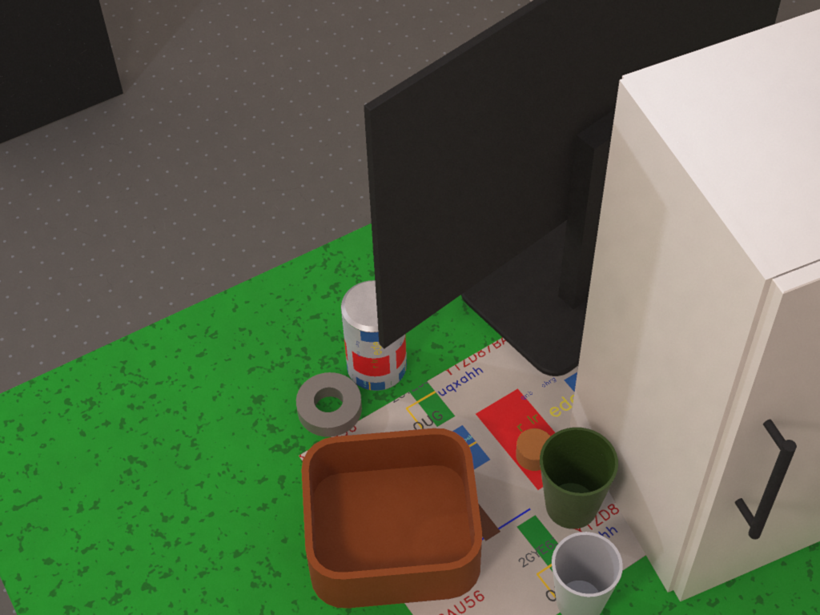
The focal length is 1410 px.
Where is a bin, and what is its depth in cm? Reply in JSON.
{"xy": [391, 517], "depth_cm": 146.0}
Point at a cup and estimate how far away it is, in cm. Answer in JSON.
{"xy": [576, 472], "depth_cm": 146.4}
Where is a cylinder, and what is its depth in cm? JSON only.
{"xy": [530, 448], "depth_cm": 148.1}
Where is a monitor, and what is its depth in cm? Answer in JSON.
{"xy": [516, 163], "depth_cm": 135.1}
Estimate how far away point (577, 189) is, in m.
1.45
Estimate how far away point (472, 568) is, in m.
1.38
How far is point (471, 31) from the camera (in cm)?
275.0
